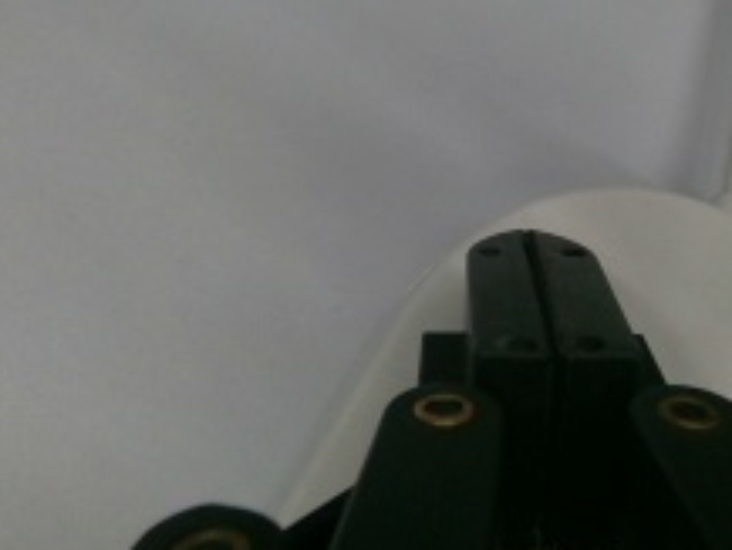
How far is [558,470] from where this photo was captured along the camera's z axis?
0.249ft

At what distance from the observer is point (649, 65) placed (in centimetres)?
16.8

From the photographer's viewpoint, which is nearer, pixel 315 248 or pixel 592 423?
pixel 592 423

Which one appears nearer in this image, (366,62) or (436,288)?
(436,288)

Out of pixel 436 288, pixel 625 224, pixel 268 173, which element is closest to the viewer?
pixel 436 288

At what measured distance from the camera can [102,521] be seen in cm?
13.0

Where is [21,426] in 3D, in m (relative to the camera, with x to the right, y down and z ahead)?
(-0.057, 0.025, 0.131)

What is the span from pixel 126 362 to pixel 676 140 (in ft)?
0.416

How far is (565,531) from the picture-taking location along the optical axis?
3.03 inches

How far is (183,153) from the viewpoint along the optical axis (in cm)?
14.6

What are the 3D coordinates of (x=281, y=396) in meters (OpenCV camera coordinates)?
(-0.015, 0.022, 0.138)

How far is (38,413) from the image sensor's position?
0.132m

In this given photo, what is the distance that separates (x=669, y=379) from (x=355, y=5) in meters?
0.105

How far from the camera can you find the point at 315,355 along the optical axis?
0.141m

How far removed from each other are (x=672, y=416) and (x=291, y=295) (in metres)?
0.087

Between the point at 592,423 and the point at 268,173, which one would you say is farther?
the point at 268,173

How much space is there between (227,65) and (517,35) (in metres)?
0.065

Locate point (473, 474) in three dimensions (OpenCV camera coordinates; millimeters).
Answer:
(9, 17, 62)

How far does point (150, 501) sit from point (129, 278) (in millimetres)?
39

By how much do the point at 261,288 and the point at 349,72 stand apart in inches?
1.97

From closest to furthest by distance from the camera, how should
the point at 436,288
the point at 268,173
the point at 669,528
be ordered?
1. the point at 669,528
2. the point at 436,288
3. the point at 268,173

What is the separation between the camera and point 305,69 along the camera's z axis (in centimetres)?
15.4

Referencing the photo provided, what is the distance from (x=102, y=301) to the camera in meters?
0.138
